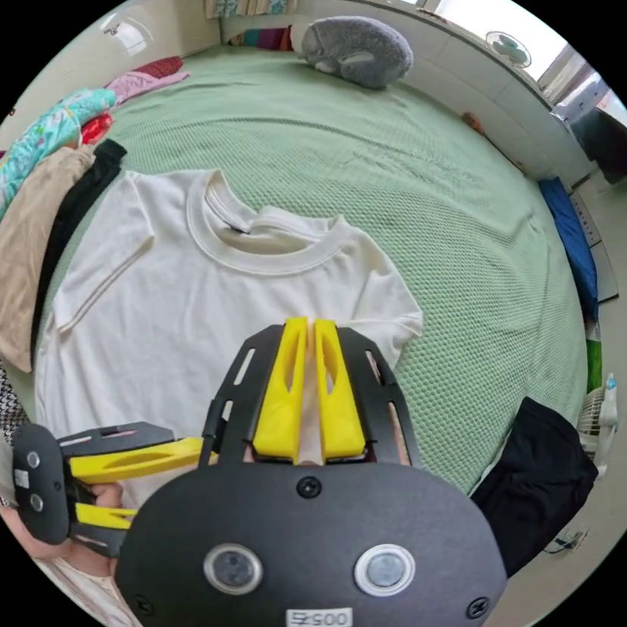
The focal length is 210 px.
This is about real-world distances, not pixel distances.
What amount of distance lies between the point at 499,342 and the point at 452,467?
176mm

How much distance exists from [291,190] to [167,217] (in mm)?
155

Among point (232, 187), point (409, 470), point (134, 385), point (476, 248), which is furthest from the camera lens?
point (476, 248)

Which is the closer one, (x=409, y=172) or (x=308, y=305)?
(x=308, y=305)

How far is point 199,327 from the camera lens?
0.584 ft

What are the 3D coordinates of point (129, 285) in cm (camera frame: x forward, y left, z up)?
(17.8, 20.0, 3.4)

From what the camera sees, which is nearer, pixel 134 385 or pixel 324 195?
pixel 134 385

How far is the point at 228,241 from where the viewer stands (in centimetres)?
20.1

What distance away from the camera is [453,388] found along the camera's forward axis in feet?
0.63

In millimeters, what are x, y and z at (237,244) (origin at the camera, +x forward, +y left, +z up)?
(201, 77, 71)

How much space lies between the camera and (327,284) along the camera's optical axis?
0.20 m

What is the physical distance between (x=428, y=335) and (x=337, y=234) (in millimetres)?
145

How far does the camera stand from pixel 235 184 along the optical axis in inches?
9.00

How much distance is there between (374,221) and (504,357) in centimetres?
25.5

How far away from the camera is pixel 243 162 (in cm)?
24.6

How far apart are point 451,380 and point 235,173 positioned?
0.37 metres

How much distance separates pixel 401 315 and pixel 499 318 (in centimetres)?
18.2

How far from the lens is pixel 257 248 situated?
20.3 centimetres

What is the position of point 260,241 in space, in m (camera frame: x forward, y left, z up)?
(0.201, 0.052, 0.072)

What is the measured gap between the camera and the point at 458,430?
6.99 inches

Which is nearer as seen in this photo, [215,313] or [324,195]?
[215,313]

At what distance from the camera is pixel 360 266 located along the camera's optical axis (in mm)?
214

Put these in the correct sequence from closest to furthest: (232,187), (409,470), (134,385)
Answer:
(409,470) → (134,385) → (232,187)
